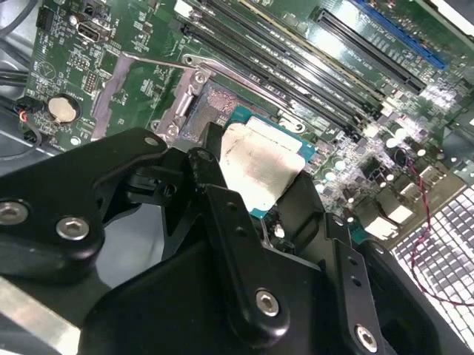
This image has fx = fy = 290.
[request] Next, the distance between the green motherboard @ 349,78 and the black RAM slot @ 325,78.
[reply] 17 mm
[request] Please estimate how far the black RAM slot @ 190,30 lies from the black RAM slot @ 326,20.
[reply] 85 mm
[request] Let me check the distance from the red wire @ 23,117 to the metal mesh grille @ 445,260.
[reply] 387 mm
